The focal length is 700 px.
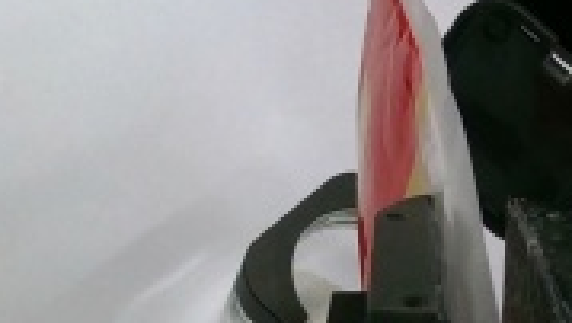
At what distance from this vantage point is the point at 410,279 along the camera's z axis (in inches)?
3.33

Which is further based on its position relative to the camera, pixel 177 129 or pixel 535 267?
pixel 177 129

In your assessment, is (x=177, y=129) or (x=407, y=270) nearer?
(x=407, y=270)

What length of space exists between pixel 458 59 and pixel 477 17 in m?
0.015

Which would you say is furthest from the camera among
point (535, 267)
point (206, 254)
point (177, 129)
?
point (177, 129)

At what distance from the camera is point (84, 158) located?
334mm

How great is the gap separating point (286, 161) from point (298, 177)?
0.011m

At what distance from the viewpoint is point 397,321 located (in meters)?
0.078

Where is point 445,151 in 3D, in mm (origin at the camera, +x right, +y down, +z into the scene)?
(27, -2, 114)

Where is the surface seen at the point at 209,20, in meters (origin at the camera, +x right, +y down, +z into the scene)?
(-0.040, -0.076, 0.406)

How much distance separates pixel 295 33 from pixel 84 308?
0.203m

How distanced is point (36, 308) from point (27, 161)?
0.070 metres

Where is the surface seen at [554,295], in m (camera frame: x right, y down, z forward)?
(0.032, 0.016, 0.077)

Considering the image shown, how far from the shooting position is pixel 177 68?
0.379m

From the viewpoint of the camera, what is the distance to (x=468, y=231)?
0.099 meters

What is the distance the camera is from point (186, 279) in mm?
311

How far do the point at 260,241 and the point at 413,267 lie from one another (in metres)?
0.151

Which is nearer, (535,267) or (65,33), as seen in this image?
(535,267)

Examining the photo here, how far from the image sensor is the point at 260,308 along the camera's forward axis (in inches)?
8.83

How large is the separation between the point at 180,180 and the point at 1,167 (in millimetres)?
74

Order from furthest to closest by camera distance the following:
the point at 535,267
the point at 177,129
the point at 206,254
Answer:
1. the point at 177,129
2. the point at 206,254
3. the point at 535,267

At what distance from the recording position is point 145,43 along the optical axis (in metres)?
0.384

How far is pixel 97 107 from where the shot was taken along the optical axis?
1.155 feet
